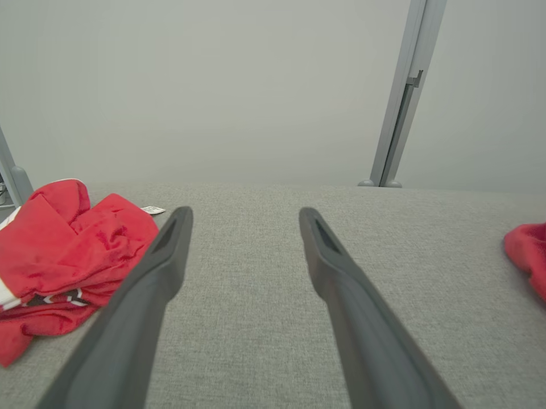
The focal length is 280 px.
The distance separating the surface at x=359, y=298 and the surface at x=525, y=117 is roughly 81 centimetres.
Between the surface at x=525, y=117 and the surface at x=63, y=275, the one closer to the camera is the surface at x=63, y=275.
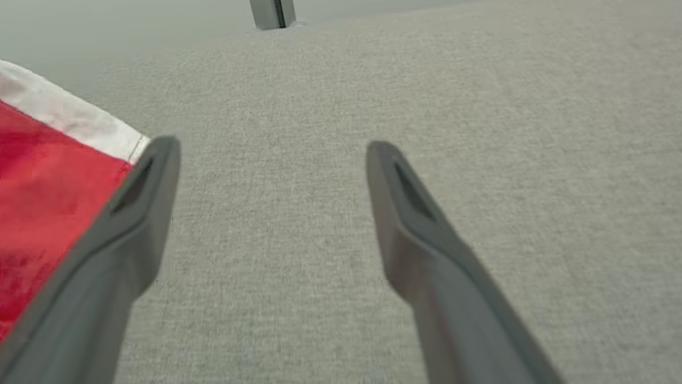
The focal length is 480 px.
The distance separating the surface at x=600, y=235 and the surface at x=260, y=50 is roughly 27 centimetres.
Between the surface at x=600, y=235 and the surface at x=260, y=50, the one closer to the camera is the surface at x=600, y=235.
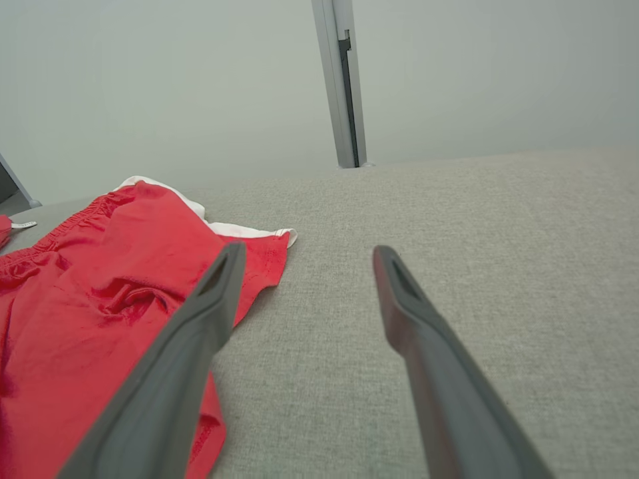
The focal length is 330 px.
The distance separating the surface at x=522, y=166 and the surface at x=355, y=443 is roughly 33 centimetres.
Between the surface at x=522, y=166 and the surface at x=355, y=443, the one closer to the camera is the surface at x=355, y=443.
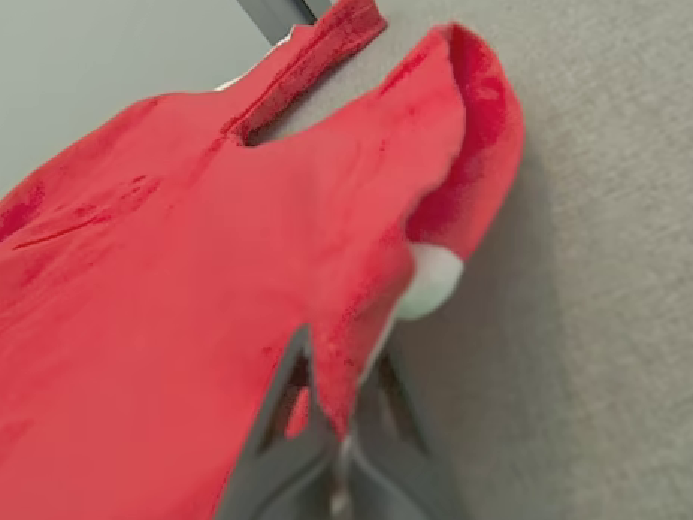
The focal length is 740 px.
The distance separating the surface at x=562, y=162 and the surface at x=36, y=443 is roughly 15 centimetres.
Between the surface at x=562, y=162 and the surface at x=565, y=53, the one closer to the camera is the surface at x=562, y=162.
